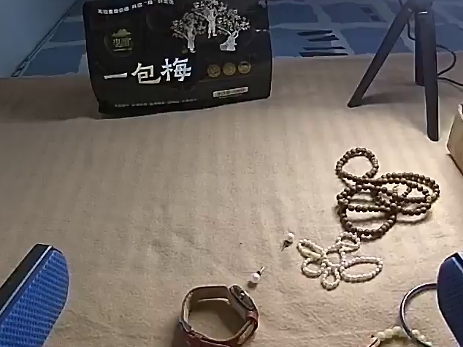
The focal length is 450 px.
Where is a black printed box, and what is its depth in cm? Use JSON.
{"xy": [158, 50], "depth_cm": 55.3}
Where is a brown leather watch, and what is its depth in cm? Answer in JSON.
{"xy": [236, 297], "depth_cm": 33.0}
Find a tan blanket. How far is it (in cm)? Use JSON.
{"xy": [158, 205], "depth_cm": 44.2}
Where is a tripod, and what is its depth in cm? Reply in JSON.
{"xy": [418, 4], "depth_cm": 49.5}
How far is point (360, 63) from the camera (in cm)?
68.1
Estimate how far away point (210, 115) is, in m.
0.575
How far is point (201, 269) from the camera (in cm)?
37.4
